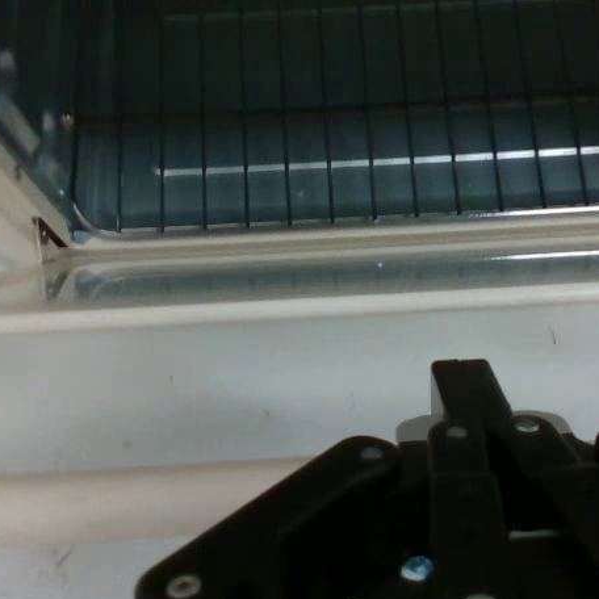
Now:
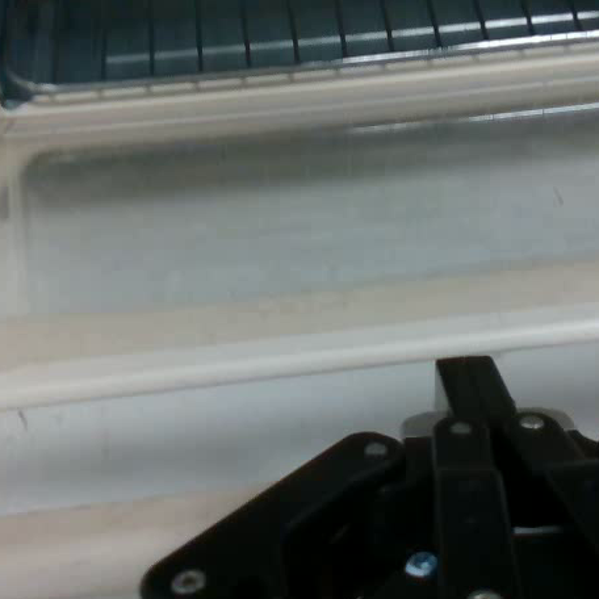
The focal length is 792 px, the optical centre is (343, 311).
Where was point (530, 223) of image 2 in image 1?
[526, 360]
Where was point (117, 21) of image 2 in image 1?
[170, 130]
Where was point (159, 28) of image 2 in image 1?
[208, 139]
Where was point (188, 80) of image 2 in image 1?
[235, 231]
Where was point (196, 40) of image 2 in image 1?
[241, 154]
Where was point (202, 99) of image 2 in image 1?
[247, 242]
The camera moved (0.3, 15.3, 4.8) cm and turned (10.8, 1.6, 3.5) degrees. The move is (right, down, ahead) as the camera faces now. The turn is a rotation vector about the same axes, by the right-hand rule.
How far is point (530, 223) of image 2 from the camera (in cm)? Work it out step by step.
Same point in image 1: (526, 360)
Lens distortion: small
Corrected for the turn = (526, 360) rotated by (-10.8, -1.6, -3.5) degrees = (515, 502)
Parallax in y = 502 - 223 = 279 px
Pixels from centre = 502 - 311 = 191 px
Depth = (focal length * move down - pixels from centre * move ahead) / parallax = (792 * 15.3 - 191 * 4.8) / 279 = (12117.6 - 916.8) / 279 = 11200.8 / 279 = 40.1 cm
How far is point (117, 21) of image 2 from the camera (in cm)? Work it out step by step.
Same point in image 1: (170, 130)
Lens distortion: small
Corrected for the turn = (170, 130) rotated by (-10.8, -1.6, -3.5) degrees = (145, 293)
Parallax in y = 293 - 21 = 272 px
Pixels from centre = 293 - 311 = -18 px
Depth = (focal length * move down - pixels from centre * move ahead) / parallax = (792 * 15.3 - (-18) * 4.8) / 272 = (12117.6 - (-86.4)) / 272 = 12204 / 272 = 44.9 cm
